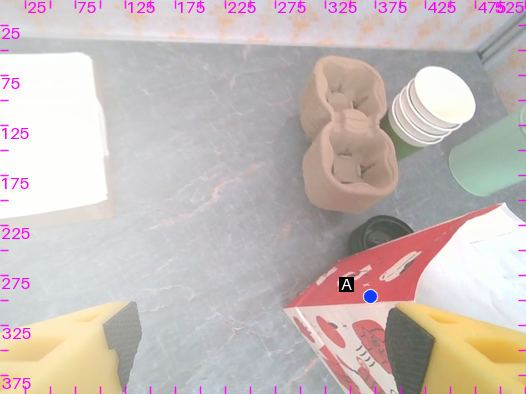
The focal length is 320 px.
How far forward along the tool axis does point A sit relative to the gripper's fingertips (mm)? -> Roughly 115 mm
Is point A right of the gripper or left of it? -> Right
